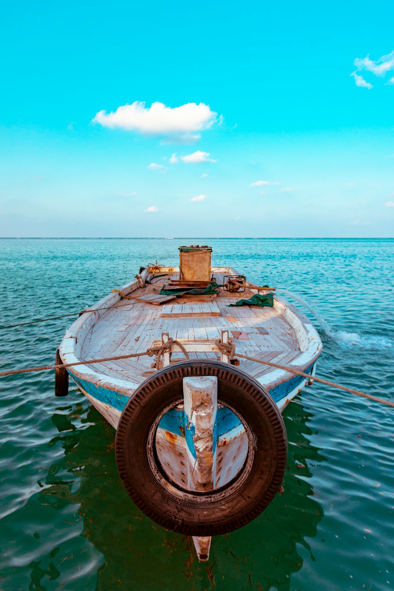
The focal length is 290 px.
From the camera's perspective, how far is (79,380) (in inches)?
182

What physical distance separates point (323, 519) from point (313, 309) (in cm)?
1235

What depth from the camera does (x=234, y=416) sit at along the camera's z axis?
10.6 ft

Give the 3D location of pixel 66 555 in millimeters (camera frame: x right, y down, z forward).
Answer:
(-1500, 2994, 3389)

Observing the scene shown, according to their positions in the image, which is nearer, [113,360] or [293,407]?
[113,360]

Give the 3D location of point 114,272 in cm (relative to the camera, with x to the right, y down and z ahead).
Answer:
(-951, -265, 3366)

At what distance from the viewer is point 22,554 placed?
11.1 ft

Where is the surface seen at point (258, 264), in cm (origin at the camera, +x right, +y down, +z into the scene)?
(951, -474, 4519)

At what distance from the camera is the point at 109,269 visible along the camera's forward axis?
37250mm

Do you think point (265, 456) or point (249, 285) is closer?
point (265, 456)

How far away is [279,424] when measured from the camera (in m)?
2.55

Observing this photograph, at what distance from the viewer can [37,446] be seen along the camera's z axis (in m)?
5.24

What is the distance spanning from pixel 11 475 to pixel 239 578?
361 cm

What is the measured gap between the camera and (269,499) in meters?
2.62

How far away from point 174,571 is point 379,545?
7.95 feet

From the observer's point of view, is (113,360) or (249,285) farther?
(249,285)

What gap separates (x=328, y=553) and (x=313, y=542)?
0.55 ft

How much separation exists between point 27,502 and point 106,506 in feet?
3.67

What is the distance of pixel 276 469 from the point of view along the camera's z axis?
258cm

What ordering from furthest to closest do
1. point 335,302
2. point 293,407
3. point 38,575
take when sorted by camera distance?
point 335,302 → point 293,407 → point 38,575

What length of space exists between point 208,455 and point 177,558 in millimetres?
1710

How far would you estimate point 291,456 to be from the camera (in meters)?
4.95

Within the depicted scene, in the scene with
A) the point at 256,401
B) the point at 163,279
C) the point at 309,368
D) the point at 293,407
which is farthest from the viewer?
the point at 163,279
